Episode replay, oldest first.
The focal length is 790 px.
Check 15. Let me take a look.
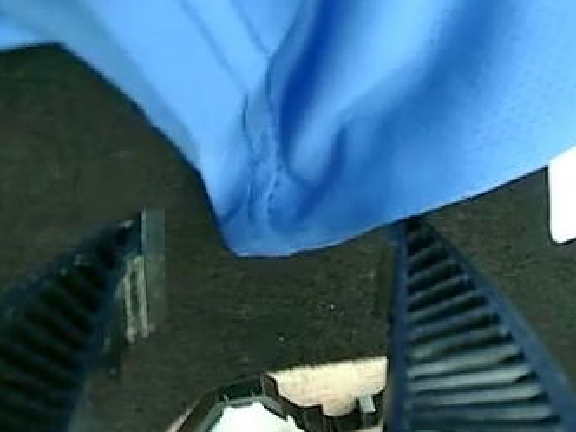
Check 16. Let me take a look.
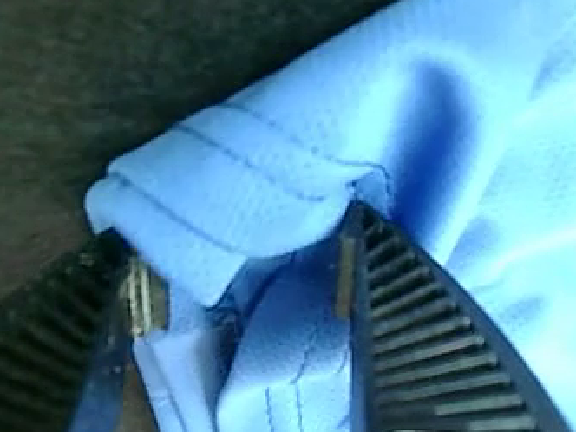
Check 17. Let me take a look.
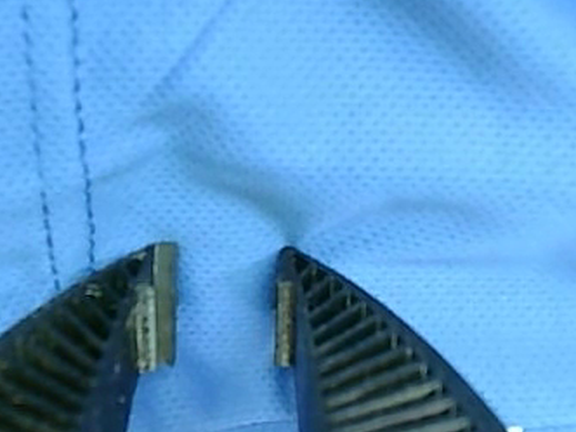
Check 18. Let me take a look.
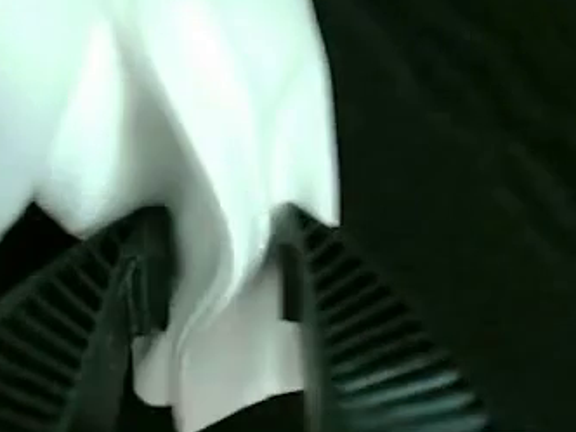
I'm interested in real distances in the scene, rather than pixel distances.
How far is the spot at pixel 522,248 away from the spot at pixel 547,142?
0.026m
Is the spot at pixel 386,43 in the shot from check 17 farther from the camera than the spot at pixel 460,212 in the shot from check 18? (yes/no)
No
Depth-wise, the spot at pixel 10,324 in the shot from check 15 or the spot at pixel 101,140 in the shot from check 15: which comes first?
The spot at pixel 10,324 in the shot from check 15
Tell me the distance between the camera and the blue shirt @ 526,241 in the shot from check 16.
0.141m
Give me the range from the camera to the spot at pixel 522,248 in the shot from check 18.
0.198m
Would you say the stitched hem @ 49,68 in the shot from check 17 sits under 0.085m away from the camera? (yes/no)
No
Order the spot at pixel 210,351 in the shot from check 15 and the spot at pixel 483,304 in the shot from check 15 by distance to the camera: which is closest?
The spot at pixel 483,304 in the shot from check 15
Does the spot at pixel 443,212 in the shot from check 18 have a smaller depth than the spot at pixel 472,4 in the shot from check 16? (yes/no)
No
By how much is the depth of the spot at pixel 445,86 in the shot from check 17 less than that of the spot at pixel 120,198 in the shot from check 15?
0.047m
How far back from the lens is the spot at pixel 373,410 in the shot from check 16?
0.093m
